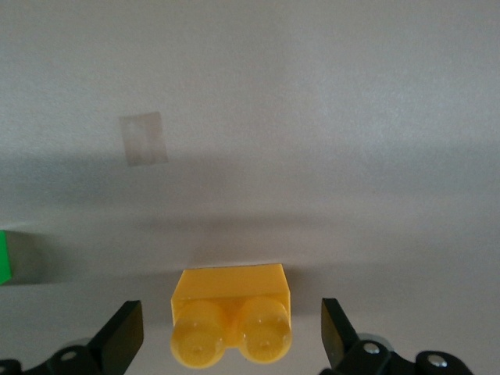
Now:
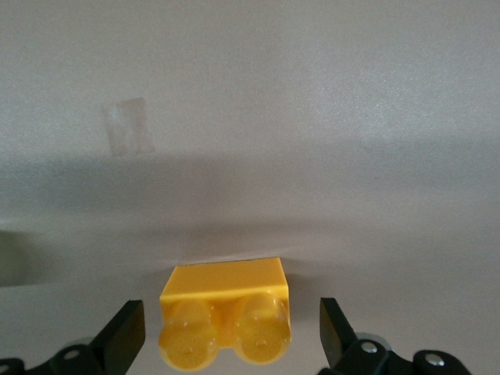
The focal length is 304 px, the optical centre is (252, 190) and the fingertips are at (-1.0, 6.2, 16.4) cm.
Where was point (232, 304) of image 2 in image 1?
[238, 306]
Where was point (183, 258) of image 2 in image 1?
[191, 262]
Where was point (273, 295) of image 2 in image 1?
[275, 299]
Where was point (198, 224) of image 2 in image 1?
[206, 230]
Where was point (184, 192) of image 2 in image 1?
[194, 199]
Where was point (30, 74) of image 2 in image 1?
[55, 87]
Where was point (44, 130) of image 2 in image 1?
[66, 140]
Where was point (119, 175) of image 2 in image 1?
[133, 183]
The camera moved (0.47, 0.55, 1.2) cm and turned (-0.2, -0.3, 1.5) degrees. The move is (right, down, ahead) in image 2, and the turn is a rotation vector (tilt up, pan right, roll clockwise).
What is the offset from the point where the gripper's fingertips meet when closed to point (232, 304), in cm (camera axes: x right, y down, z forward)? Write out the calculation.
Match in image 1: (238, 306)
Lens distortion: small
Without the rotation = (238, 306) rotated by (0.2, 0.3, -1.5) degrees = (243, 305)
Disparity in x = 243 − 232 = 11 px
Pixels from centre = 243 − 252 = -9 px
Depth = (focal length × move right − pixels from centre × move ahead) / disparity = (304 × 0.47 − (-9) × 1.2) / 11 = (142.88 − (-10.8)) / 11 = 153.68 / 11 = 14.0 cm
Right of the camera = (x − centre x) × depth / focal length = (232 − 252) × 14.0 / 304 = -0.9 cm
Down from the camera = (y − centre y) × depth / focal length = (304 − 190) × 14.0 / 304 = 5.2 cm
Offset = (right, down, depth) − fingertips = (-0.9, 5.2, 14.0) − (-1.0, 6.2, 16.4) = (0.1, -1.0, -2.4) cm
Between the fingers? maybe
